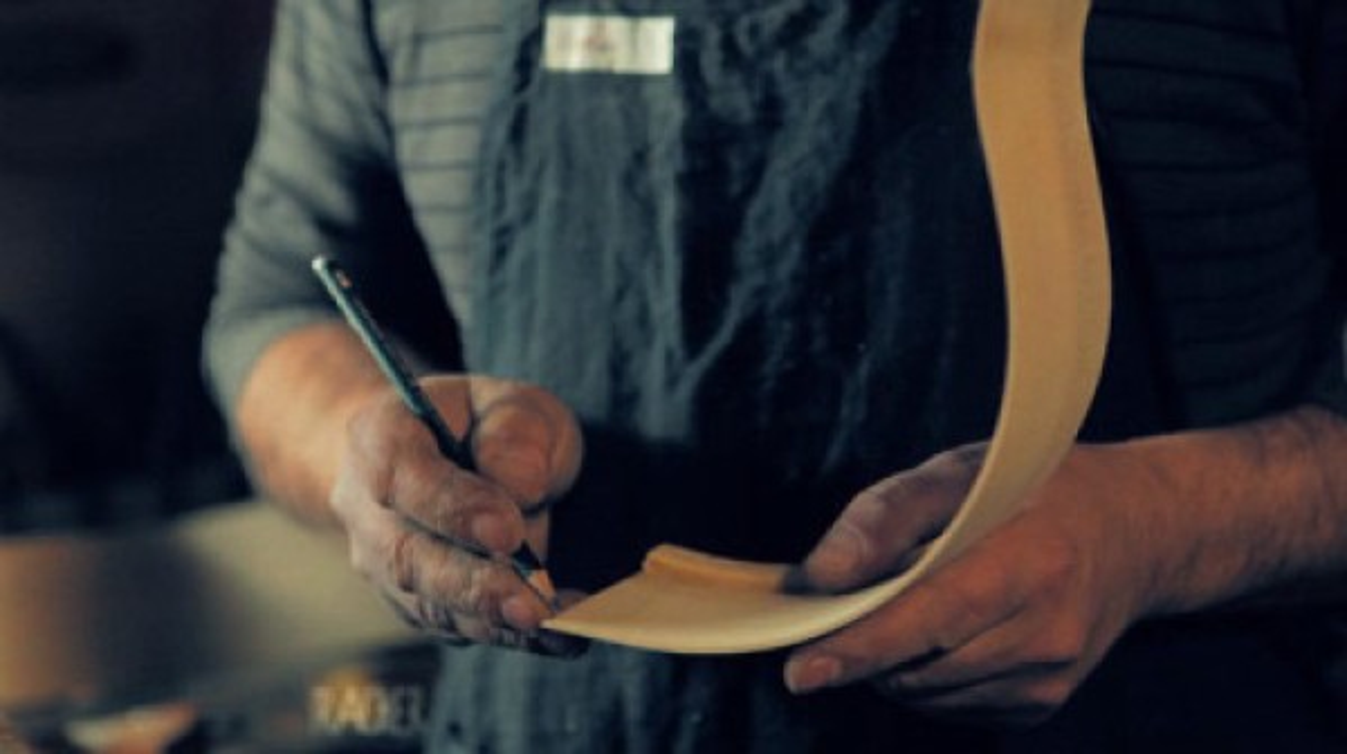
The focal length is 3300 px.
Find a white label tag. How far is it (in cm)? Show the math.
Pixel: (609, 43)
Edge pixels: (544, 43), (672, 46)
Size in the image = √((672 − 544)² + (46 − 43)²) = 128 px
Physical size ≈ 5.9 cm
Depth = focal length × physical size ÷ size in the image = 3300 × 5.9 ÷ 128 = 152.1 cm
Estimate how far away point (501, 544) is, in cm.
134.7
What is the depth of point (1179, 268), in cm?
146.4
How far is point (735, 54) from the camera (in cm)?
148.8
